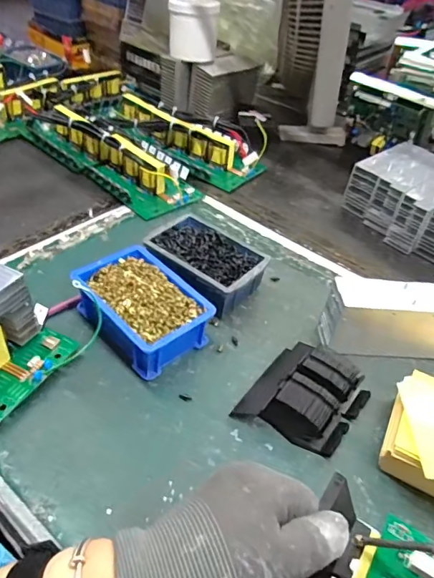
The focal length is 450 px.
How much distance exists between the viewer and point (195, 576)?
0.233 meters

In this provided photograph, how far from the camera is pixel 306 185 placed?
82.9cm

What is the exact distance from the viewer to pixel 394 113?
88.2 centimetres

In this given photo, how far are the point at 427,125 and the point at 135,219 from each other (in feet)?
1.996

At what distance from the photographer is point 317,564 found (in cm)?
24.9

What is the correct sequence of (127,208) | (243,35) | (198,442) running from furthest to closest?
(243,35)
(127,208)
(198,442)

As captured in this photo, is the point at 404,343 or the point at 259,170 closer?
the point at 404,343

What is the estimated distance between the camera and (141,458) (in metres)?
0.414

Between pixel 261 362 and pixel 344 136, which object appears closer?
pixel 261 362

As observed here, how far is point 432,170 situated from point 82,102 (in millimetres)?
706

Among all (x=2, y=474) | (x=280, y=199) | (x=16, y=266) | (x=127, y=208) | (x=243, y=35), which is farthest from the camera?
(x=243, y=35)

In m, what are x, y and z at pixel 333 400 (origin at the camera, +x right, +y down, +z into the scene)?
(0.116, 0.112, 0.449)

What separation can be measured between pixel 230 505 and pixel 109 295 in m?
0.301

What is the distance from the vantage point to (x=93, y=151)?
2.654 ft

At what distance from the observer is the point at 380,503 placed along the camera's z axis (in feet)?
1.324

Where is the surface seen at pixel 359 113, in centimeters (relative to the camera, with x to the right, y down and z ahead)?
(29.8, -36.7, 93.7)

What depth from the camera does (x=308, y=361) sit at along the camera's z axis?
47.7 cm

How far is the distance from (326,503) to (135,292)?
30.3 cm

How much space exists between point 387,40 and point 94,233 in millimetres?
995

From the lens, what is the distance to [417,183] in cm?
69.6

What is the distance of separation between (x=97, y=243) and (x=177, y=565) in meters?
0.479

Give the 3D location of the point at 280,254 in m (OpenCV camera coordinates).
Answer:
(0.095, -0.052, 0.670)

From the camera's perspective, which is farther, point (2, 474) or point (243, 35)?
point (243, 35)
